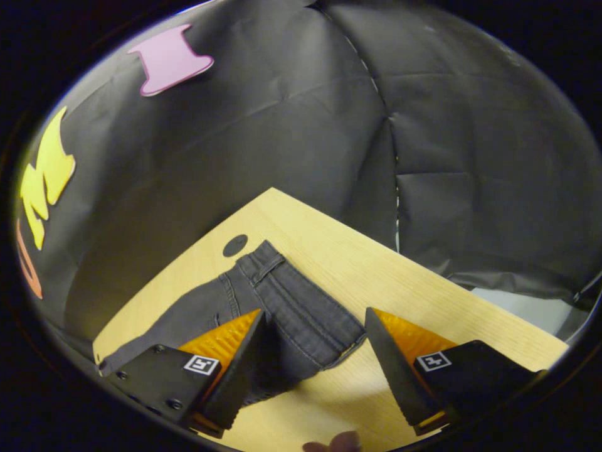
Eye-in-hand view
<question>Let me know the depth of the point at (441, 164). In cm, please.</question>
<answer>45.5 cm</answer>
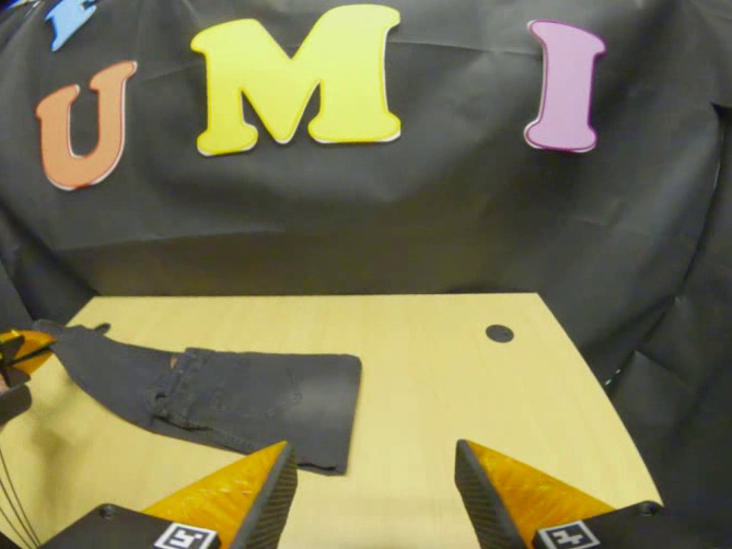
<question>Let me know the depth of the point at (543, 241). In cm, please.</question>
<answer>62.9 cm</answer>
